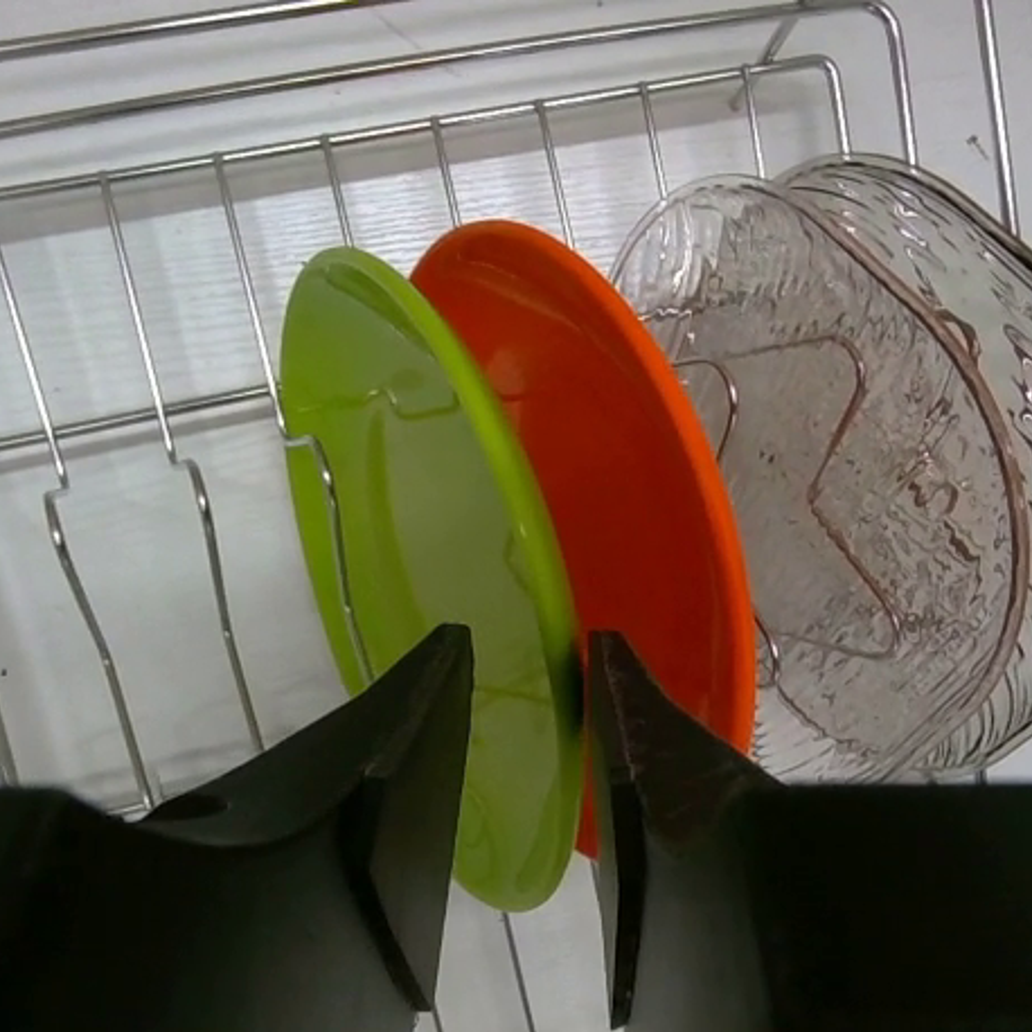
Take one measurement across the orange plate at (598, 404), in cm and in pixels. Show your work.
Actual size ≈ 10.7 cm
Edge pixels: (493, 221), (748, 741)
Apparent size = √((748 - 493)² + (741 - 221)²) = 579 px
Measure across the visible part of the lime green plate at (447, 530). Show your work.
Actual size ≈ 13.5 cm
Edge pixels: (340, 249), (537, 905)
Apparent size = √((537 - 340)² + (905 - 249)²) = 685 px
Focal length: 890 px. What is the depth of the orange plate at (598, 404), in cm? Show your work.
Distance = focal length × actual size / apparent size = 890 × 10.7 / 579 = 16.4 cm
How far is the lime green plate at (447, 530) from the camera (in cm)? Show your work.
Distance = focal length × actual size / apparent size = 890 × 13.5 / 685 = 17.5 cm
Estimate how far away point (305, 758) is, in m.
0.089
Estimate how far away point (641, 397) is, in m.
0.149
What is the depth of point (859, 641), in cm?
21.8
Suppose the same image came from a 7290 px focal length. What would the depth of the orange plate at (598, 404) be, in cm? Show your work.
Distance = focal length × actual size / apparent size = 7290 × 10.7 / 579 = 134.7 cm
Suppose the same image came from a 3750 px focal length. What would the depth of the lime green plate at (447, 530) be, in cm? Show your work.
Distance = focal length × actual size / apparent size = 3750 × 13.5 / 685 = 73.9 cm
